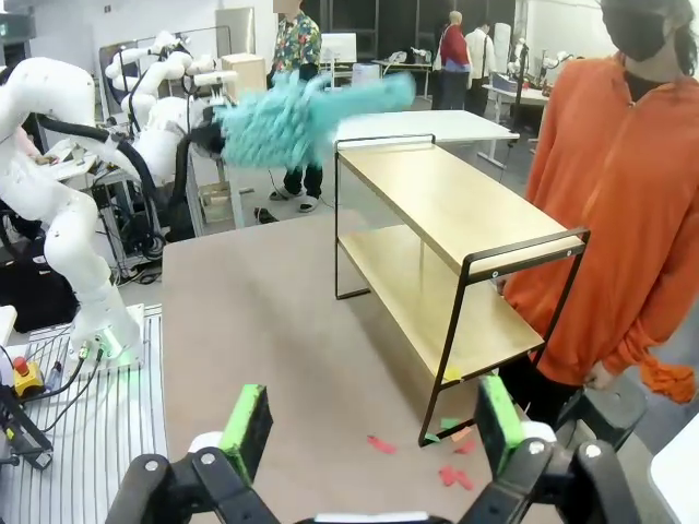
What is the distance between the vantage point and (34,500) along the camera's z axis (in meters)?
0.587

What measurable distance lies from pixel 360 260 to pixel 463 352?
0.903 ft

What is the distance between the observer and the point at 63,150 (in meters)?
2.447

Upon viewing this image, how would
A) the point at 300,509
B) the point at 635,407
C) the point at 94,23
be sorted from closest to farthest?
the point at 300,509, the point at 635,407, the point at 94,23

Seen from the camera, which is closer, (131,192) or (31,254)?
(31,254)

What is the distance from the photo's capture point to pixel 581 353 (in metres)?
0.583

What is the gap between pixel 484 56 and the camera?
3.972 meters

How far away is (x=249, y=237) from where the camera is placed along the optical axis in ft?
3.724

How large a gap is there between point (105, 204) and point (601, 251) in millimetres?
2550

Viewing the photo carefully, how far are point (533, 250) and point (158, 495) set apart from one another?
0.414 metres

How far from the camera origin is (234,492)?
3.19 inches

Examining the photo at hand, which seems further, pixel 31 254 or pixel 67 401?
pixel 31 254

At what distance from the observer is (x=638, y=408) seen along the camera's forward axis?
74.4cm

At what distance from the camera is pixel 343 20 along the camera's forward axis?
14.995 feet

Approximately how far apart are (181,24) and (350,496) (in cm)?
505.8

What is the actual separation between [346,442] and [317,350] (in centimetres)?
21.2

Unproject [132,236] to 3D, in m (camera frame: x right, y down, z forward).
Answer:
(-1.442, -0.260, 2.526)

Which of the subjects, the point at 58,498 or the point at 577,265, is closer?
the point at 577,265

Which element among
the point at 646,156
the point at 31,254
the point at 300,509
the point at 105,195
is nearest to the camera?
the point at 646,156

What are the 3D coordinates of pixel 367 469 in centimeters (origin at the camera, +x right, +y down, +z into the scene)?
(4.3, 29.6, 55.1)

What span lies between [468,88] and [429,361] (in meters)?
4.623

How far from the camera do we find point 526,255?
389 millimetres

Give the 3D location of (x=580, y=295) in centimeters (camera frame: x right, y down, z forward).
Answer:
(37.7, 3.4, 54.5)
